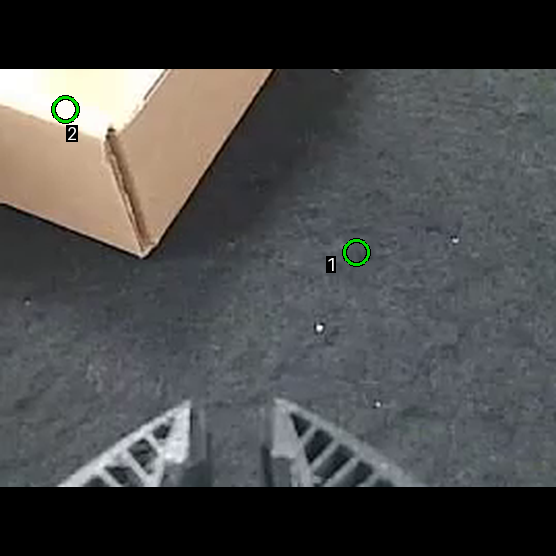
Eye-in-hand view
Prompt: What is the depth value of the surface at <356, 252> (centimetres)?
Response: around 27.9 centimeters

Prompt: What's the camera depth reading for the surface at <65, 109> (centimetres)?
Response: around 24.9 centimeters

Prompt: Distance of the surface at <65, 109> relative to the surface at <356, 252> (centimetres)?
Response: around 9.3 centimeters

